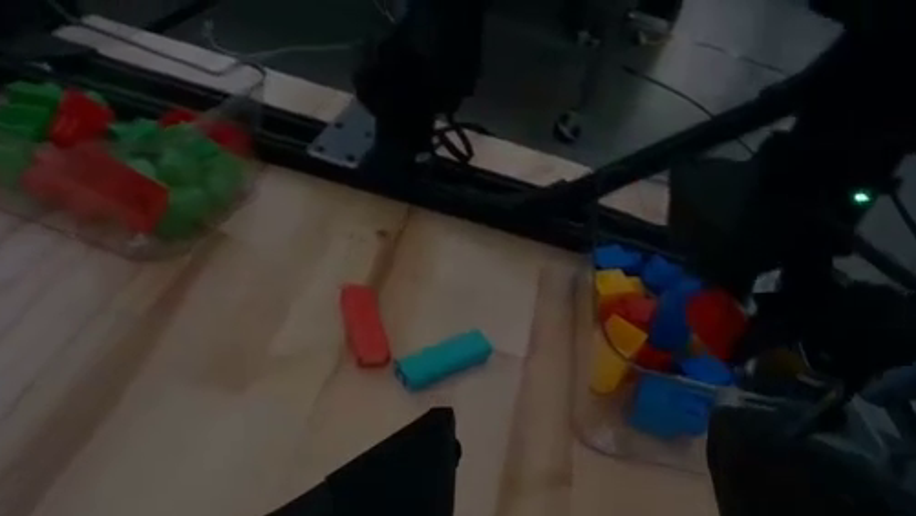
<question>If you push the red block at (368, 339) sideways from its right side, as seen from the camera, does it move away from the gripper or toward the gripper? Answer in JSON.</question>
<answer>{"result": "away from the gripper"}</answer>
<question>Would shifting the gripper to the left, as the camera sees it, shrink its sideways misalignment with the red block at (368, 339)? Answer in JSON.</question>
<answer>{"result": "yes"}</answer>
